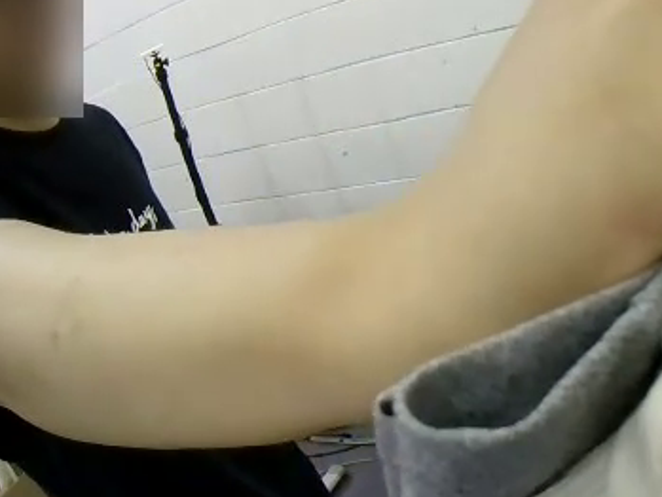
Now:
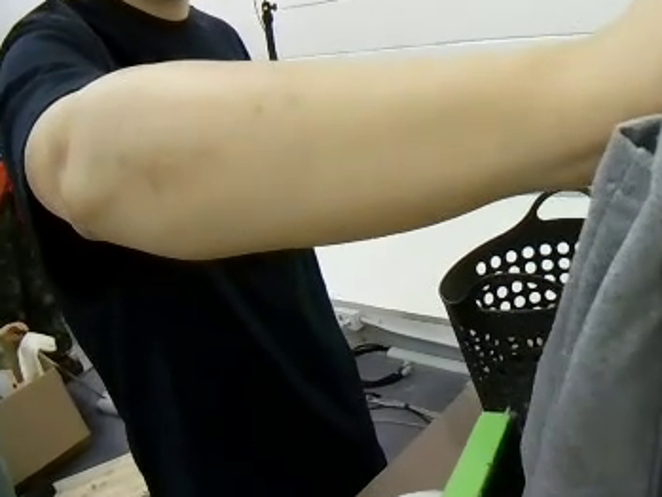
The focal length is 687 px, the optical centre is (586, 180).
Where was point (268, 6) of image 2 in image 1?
[160, 62]
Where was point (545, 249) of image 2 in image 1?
hidden
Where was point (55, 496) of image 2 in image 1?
out of view
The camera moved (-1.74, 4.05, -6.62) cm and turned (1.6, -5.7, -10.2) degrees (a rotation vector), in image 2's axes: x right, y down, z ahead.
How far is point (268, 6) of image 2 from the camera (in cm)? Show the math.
In image 1: (160, 62)
Lens distortion: too large to triangulate
Depth ≈ 182.5 cm
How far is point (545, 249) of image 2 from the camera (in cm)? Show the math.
In image 1: hidden, so can't triangulate
Depth ≈ 85.7 cm
